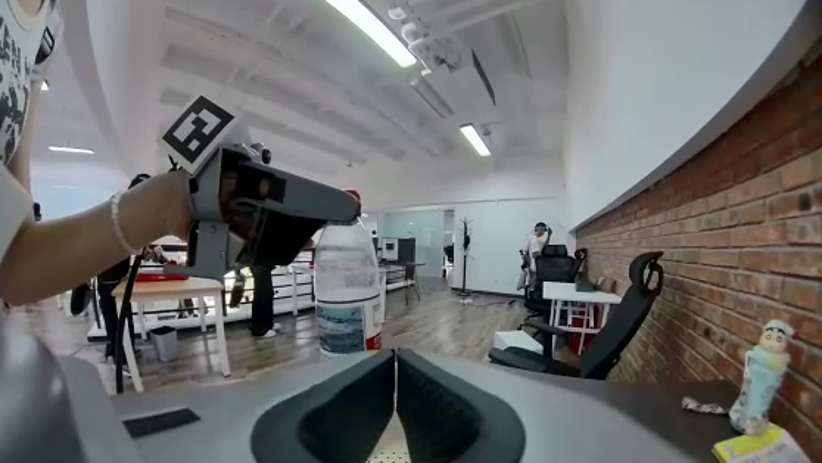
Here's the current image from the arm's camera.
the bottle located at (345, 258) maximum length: 114 mm
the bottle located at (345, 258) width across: 60 mm
